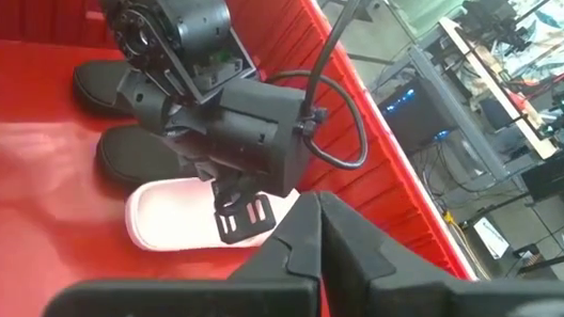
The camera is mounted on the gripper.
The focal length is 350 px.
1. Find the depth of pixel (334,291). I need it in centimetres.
about 8.4 cm
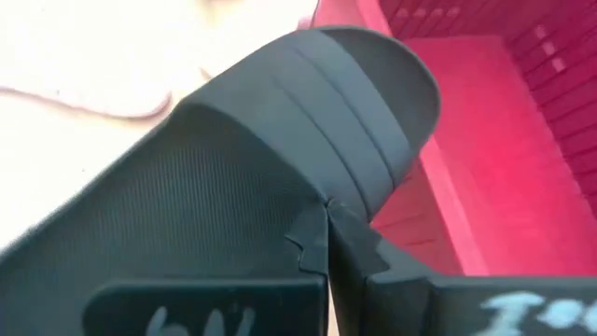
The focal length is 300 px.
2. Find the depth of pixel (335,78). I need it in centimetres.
about 14.1 cm
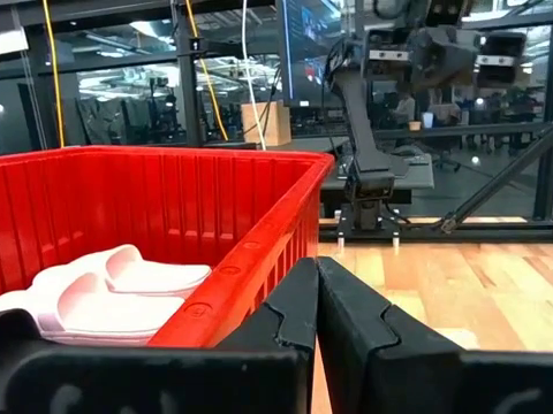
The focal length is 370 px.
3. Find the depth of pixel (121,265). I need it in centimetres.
about 53.9 cm
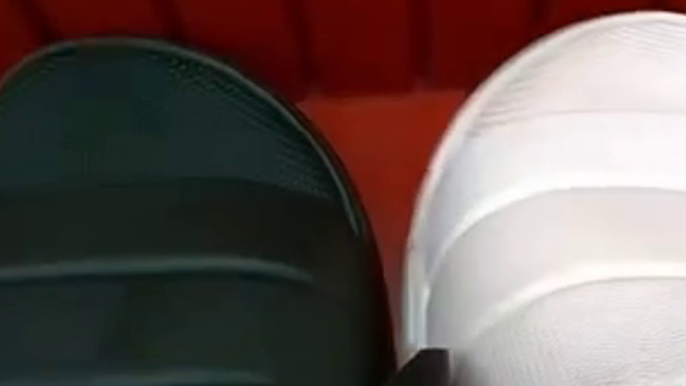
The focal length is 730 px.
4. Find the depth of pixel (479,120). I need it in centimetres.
about 13.9 cm
